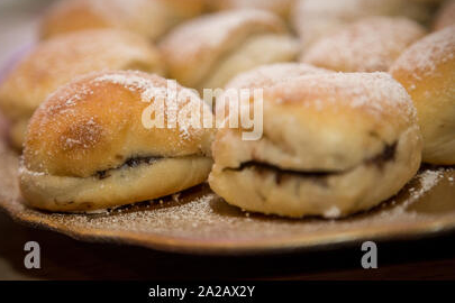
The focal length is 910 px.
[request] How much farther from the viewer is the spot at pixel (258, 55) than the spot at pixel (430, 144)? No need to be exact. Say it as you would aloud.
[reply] Eighty-four millimetres.
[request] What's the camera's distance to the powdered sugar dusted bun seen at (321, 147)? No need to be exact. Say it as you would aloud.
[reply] Two hundred eighty-five millimetres.
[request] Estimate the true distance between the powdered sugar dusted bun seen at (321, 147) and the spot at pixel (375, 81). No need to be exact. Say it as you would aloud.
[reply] Thirty-seven millimetres.
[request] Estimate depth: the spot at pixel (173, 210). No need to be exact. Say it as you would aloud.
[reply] Three hundred twenty-two millimetres.
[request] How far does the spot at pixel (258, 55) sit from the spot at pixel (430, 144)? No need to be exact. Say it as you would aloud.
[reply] One hundred eight millimetres.
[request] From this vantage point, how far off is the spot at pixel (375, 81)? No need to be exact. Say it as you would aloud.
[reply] Three hundred seven millimetres.
